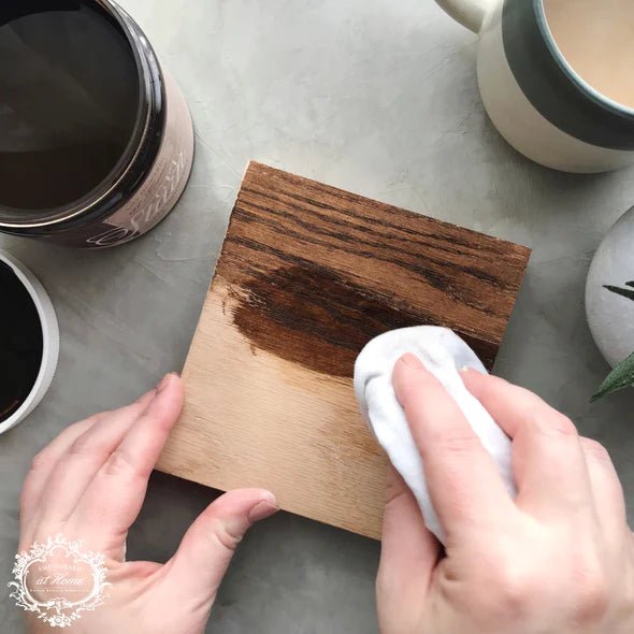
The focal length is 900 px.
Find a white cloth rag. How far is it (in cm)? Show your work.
Location: (393, 416)
Edge pixels: (393, 330), (443, 543)
Apparent span = √((443 − 393)² + (543 − 330)²) = 219 px
Physical span ≈ 8.8 cm
Depth = focal length × physical span / apparent span = 900 × 8.8 / 219 = 36.2 cm
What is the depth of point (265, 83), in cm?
44.3
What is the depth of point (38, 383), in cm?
42.8
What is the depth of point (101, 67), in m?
0.37
